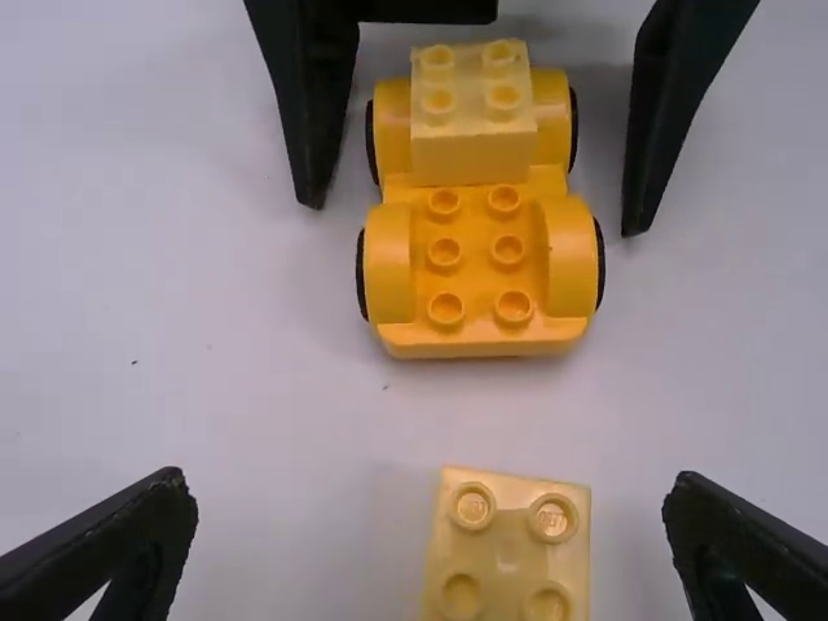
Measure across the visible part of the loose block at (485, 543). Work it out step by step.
Real size ≈ 3.2 cm
Edge pixels: (428, 543), (588, 545)
Apparent size = √((588 − 428)² + (545 − 543)²) = 160 px
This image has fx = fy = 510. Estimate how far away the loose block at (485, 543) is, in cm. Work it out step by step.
Distance = focal length × real size / apparent size = 510 × 3.2 / 160 = 10.2 cm
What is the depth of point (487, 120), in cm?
12.8
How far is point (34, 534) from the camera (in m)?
0.130
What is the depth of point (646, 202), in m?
0.139
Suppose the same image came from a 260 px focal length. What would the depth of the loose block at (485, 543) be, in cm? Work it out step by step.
Distance = focal length × real size / apparent size = 260 × 3.2 / 160 = 5.2 cm
